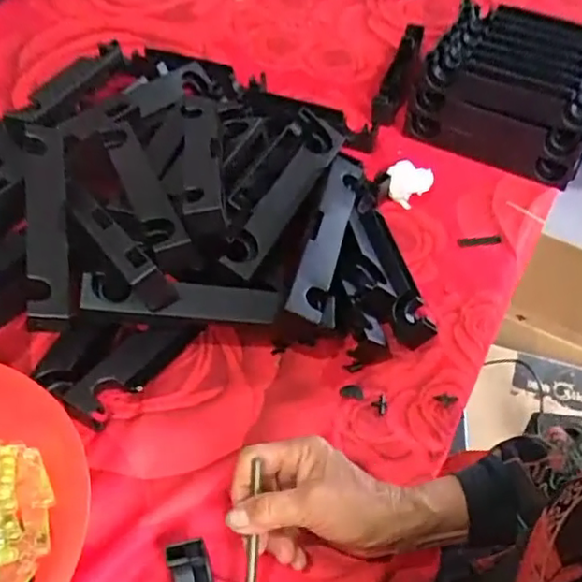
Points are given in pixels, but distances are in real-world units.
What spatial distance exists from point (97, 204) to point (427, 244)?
310 mm

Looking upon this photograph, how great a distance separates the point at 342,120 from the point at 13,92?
441 millimetres

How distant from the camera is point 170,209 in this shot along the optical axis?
1.836 feet

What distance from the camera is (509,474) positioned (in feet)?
1.27

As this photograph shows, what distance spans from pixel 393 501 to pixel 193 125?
433 millimetres

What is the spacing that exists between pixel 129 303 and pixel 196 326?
0.06 m

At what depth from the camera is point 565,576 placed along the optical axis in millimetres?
234

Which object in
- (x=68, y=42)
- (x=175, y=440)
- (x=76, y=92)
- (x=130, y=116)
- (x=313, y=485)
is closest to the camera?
(x=313, y=485)

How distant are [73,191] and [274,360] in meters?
0.22

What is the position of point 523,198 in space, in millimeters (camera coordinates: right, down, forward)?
(256, -97, 685)

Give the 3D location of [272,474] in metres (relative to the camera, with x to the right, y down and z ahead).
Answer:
(-0.011, 0.120, 0.389)

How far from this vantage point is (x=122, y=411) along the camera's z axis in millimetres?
479

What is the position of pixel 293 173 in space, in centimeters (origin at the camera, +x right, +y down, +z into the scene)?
(0.5, -10.4, 60.5)

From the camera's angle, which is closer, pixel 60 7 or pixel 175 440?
pixel 175 440

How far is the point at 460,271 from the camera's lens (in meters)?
0.60

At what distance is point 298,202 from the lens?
22.58 inches

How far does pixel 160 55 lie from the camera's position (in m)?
0.79

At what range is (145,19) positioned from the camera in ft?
3.08

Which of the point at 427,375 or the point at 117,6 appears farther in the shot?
the point at 117,6

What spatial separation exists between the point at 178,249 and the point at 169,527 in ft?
0.71

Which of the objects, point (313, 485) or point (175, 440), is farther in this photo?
point (175, 440)

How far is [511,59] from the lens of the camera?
71.1 centimetres

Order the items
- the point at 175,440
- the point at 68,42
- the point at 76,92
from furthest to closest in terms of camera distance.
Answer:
the point at 68,42 > the point at 76,92 > the point at 175,440
